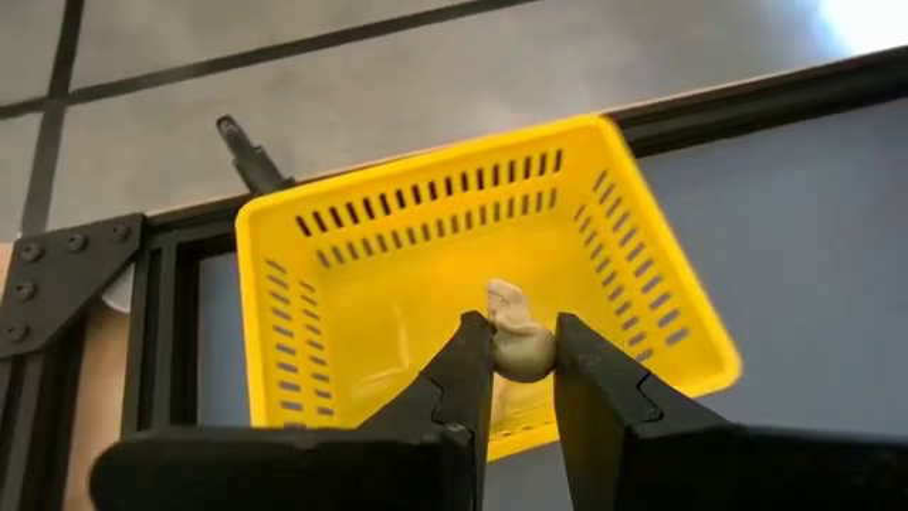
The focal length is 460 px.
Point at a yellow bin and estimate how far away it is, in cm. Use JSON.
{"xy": [373, 247], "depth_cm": 21.7}
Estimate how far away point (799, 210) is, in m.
0.23
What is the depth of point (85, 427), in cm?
19.9
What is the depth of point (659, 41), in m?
1.25
